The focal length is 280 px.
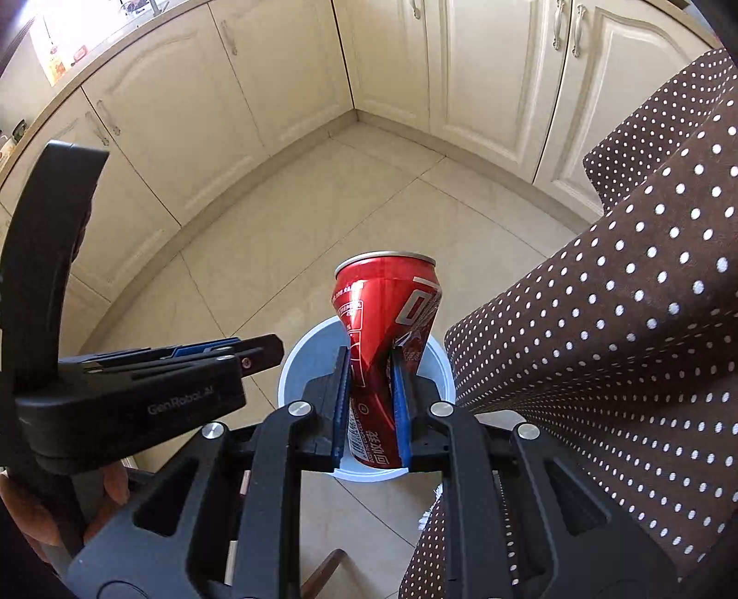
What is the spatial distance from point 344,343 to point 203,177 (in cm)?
78.5

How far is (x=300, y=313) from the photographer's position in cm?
72.4

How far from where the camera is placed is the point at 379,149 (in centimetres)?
102.5

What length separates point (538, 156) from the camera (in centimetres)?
64.0

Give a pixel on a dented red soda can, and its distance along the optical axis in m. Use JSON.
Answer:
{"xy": [385, 332], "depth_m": 0.118}

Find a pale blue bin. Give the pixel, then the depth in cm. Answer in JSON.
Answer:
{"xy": [295, 369], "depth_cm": 40.1}

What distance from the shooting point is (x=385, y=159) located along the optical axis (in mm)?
989

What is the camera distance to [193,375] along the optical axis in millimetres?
75

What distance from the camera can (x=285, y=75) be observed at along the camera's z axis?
0.761 metres

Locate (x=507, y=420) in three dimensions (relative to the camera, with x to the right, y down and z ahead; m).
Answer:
(0.302, 0.303, 0.525)

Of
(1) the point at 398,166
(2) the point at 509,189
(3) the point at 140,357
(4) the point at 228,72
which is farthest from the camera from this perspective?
(1) the point at 398,166

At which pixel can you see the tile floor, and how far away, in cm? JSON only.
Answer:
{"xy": [323, 217], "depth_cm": 88.1}

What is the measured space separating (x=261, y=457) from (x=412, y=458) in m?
0.039

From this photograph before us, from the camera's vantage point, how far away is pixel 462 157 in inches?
35.14

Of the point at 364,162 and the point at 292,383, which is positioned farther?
the point at 364,162

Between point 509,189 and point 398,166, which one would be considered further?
point 398,166

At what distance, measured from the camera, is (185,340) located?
722 millimetres

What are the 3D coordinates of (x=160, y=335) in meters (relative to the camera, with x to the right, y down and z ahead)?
(-0.698, 0.170, 0.740)

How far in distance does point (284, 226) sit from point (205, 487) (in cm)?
90.6

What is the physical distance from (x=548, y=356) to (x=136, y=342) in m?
1.127
